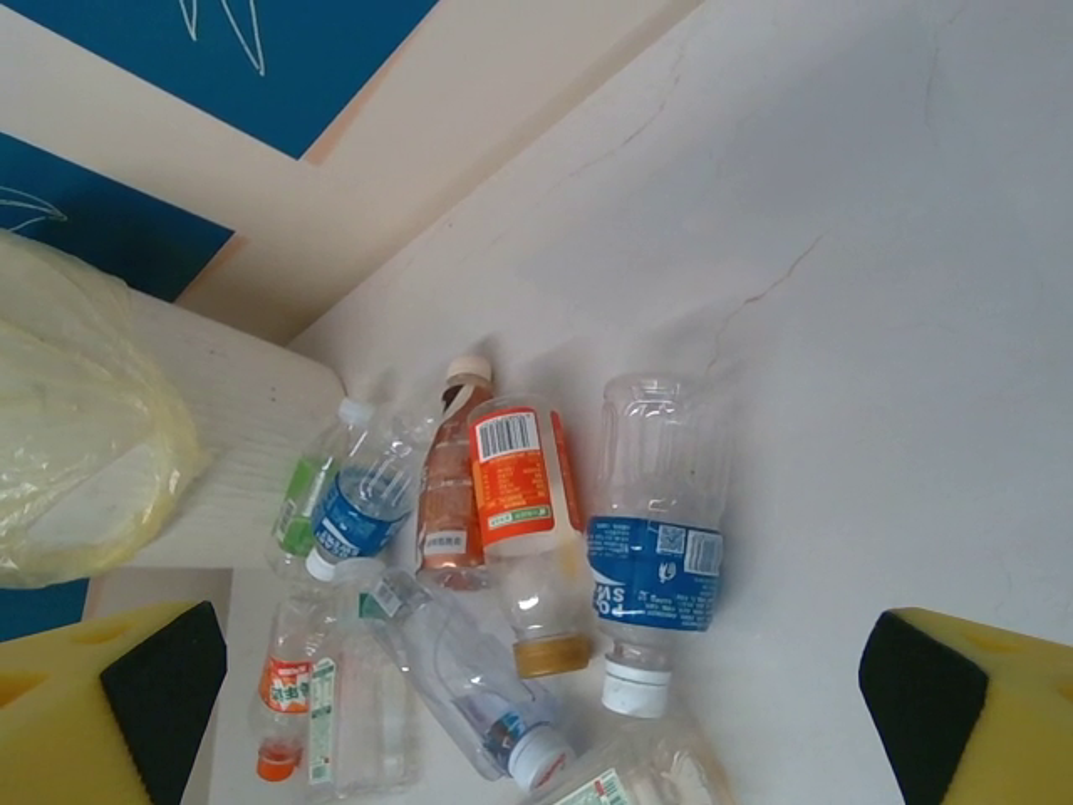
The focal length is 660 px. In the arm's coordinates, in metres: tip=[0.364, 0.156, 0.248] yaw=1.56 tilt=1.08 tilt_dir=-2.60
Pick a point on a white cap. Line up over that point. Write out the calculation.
White cap: at (634, 691)
Where the gripper would land: (969, 657)
Gap right in the picture ≈ -0.127 m
Gap up in the picture ≈ -0.014 m
Picture right, in the arm's axes = (cos(yaw), sin(yaw)) = (cos(1.56), sin(1.56)) = (0.011, 1.000)
Picture up, in the arm's axes = (-sin(yaw), cos(yaw)) = (-1.000, 0.011)
Move = gap right × picture right + gap up × picture up = -0.127 × (0.011, 1.000) + (-0.014) × (-1.000, 0.011) = (0.013, -0.127) m
New position = tip + move = (0.364, 0.156) + (0.013, -0.127) = (0.377, 0.029) m
Length of the move = √(0.013² + (-0.127)²) = 0.128 m
Lined up before moving (within 0.02 m)? 0.128 ≥ 0.02, so no
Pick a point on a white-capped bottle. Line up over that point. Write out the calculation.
White-capped bottle: at (661, 487)
Where the gripper would land: (969, 657)
Gap right in the picture ≈ -0.101 m
Gap up in the picture ≈ 0.075 m
Picture right, in the arm's axes = (cos(yaw), sin(yaw)) = (cos(1.56), sin(1.56)) = (0.011, 1.000)
Picture up, in the arm's axes = (-sin(yaw), cos(yaw)) = (-1.000, 0.011)
Move = gap right × picture right + gap up × picture up = -0.101 × (0.011, 1.000) + 0.075 × (-1.000, 0.011) = (-0.076, -0.100) m
New position = tip + move = (0.364, 0.156) + (-0.076, -0.100) = (0.288, 0.056) m
Length of the move = √((-0.076)² + (-0.100)²) = 0.126 m
Lined up before moving (within 0.02 m)? 0.126 ≥ 0.02, so no
